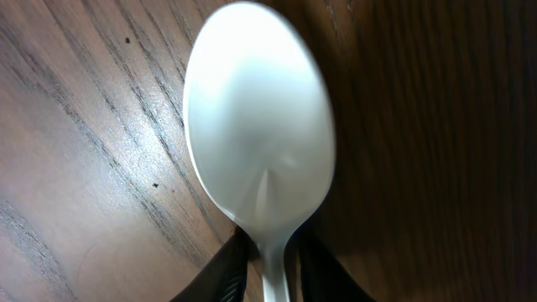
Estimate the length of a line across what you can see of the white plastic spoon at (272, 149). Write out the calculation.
Actual size ≈ 4.1 cm
Edge pixels: (193, 166), (335, 137)
Apparent size = √((335 − 193)² + (166 − 137)²) = 145 px
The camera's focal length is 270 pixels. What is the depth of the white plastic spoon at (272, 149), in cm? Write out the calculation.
Depth = focal length × actual size ÷ apparent size = 270 × 4.1 ÷ 145 = 7.6 cm
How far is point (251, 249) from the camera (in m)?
0.10
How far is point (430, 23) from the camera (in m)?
0.07
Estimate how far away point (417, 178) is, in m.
0.09
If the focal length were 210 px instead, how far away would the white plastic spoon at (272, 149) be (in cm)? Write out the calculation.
Depth = focal length × actual size ÷ apparent size = 210 × 4.1 ÷ 145 = 5.9 cm
